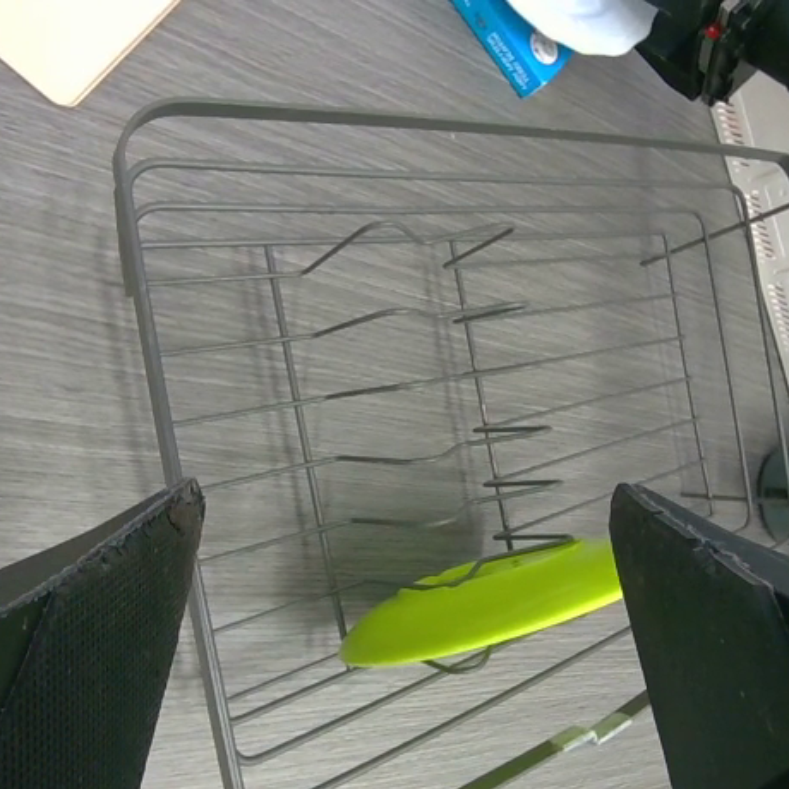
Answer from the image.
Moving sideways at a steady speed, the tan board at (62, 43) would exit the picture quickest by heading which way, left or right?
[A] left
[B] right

A

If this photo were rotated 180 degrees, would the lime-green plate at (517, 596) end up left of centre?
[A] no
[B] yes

B

